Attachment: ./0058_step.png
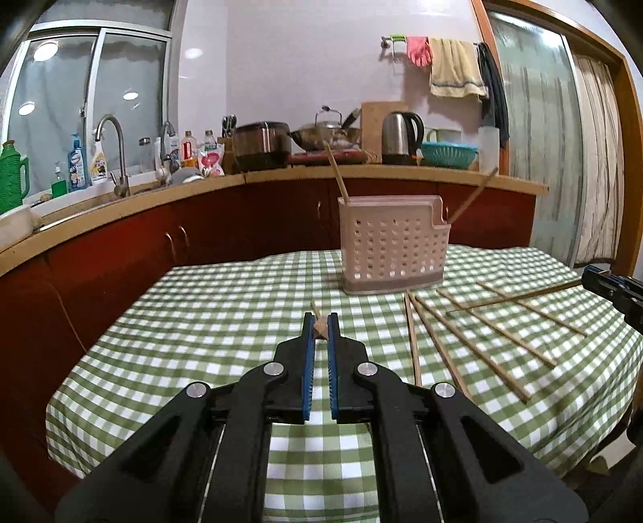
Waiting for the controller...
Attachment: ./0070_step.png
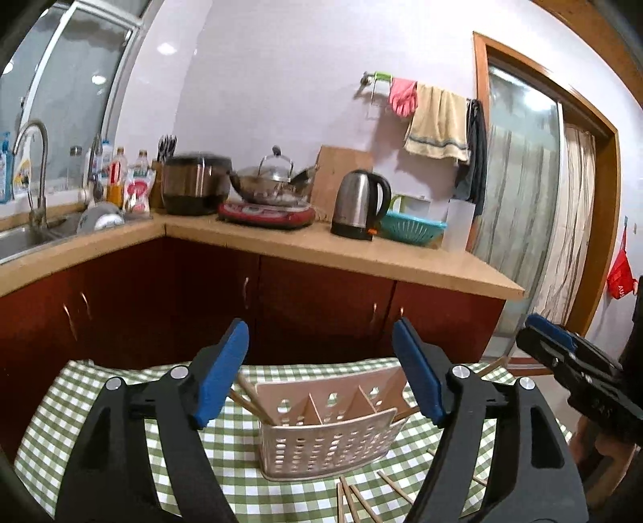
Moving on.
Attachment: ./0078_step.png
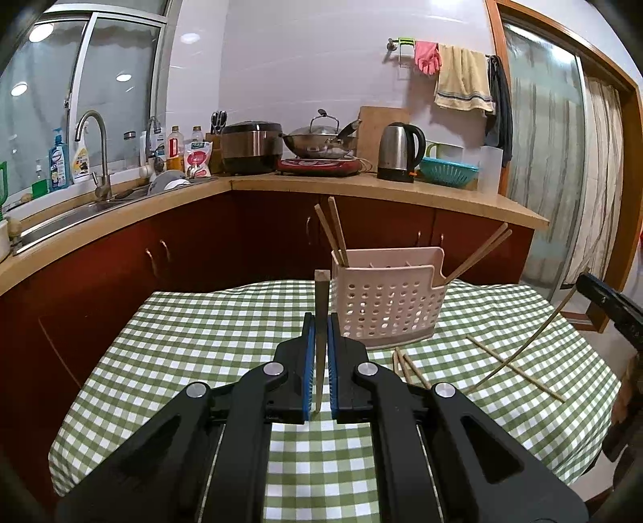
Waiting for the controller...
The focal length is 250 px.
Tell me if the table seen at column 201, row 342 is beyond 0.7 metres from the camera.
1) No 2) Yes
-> 1) No
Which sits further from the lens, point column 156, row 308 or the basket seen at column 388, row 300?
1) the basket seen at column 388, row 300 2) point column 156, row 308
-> 2) point column 156, row 308
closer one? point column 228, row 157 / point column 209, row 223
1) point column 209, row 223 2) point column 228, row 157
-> 1) point column 209, row 223
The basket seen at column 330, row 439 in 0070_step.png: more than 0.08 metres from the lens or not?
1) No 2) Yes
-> 2) Yes
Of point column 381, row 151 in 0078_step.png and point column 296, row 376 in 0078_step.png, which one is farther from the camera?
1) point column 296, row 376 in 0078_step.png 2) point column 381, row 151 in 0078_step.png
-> 2) point column 381, row 151 in 0078_step.png
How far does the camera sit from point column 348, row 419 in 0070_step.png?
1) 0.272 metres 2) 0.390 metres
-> 1) 0.272 metres
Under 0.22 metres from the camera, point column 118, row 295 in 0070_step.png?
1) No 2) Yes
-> 1) No
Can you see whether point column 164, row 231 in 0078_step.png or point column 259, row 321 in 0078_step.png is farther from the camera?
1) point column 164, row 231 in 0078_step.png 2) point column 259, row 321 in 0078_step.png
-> 1) point column 164, row 231 in 0078_step.png
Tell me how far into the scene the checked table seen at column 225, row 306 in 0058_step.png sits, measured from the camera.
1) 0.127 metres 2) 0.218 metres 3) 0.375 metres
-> 3) 0.375 metres
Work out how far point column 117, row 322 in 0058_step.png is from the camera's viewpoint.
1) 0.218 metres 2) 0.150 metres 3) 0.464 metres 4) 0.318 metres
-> 4) 0.318 metres
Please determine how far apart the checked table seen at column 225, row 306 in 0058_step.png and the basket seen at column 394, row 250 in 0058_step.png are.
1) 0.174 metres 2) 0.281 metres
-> 2) 0.281 metres
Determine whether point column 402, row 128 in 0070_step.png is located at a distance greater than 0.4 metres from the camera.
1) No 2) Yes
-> 2) Yes
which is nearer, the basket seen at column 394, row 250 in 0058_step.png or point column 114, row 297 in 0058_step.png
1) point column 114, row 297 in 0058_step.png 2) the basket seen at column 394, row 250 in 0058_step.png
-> 2) the basket seen at column 394, row 250 in 0058_step.png
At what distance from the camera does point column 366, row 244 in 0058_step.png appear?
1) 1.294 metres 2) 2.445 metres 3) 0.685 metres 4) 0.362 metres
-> 4) 0.362 metres
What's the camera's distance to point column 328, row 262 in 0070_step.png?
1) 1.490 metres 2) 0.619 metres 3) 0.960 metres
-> 2) 0.619 metres
